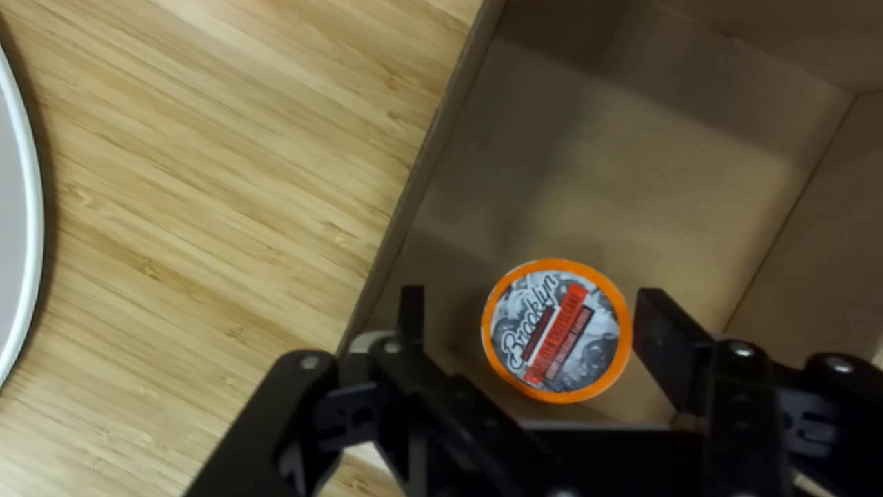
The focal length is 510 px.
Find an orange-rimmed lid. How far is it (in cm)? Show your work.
Location: (556, 319)
Endpoints: (485, 306), (629, 354)
Apparent span = √((629 - 485)² + (354 - 306)²) = 152 px
Actual span ≈ 5.0 cm
Depth = focal length × actual span / apparent span = 510 × 5.0 / 152 = 16.8 cm
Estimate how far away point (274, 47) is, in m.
0.209
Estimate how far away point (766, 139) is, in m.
0.206
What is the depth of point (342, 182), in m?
0.217
